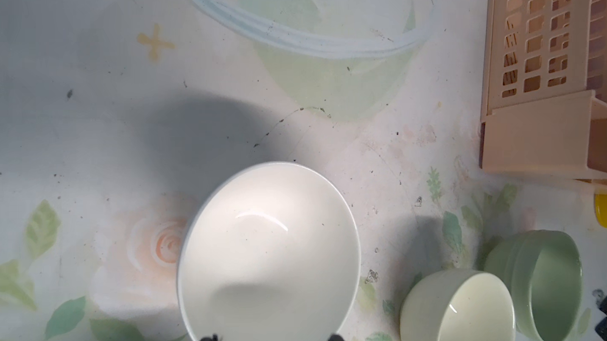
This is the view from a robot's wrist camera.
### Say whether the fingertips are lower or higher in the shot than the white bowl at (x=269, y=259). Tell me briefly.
In the shot, the fingertips appear lower than the white bowl at (x=269, y=259).

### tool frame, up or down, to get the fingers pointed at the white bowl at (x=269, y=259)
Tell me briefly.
Move down.

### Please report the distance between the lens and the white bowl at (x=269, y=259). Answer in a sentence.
Seen from the camera, the white bowl at (x=269, y=259) lies at a depth of 8.9 inches.

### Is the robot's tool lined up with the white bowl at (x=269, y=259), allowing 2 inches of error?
no

